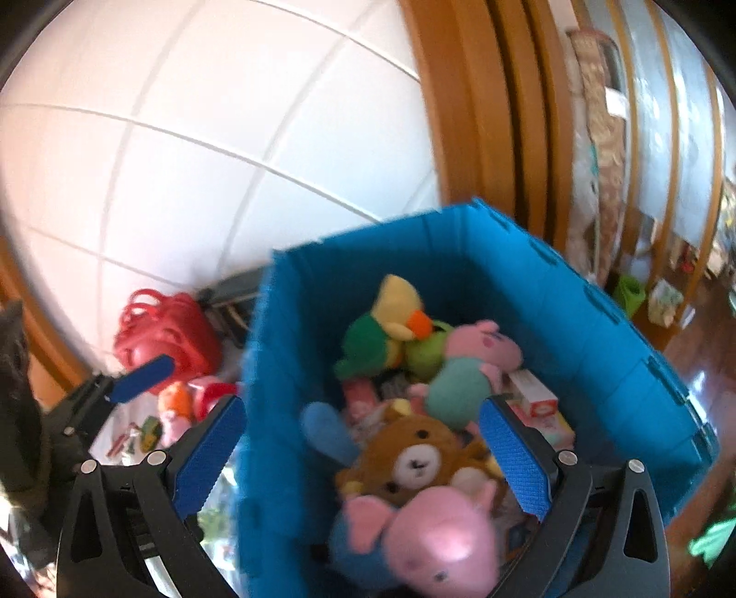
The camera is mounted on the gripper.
Question: distance camera point (517, 353)
Use centimeters.
Answer: 38.5 cm

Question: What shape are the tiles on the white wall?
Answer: Four-sided, roughly square or rectangular

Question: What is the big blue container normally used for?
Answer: Storing or carrying things

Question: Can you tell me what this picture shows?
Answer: A gripper with blue pads is held over an open blue bin full of colourful plush toys and a few small boxes, with a white tiled wall behind it.

Question: Of point (264, 476) and the pink pig at (433, 543), which is a longer way from the camera?
Answer: point (264, 476)

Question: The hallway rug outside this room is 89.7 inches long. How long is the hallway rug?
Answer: 89.7 inches

Question: Camera distance of point (288, 397)? Use centimeters.
Answer: 30.1 cm

Question: Which is farther out, point (472, 424) or point (510, 429)?
Answer: point (472, 424)

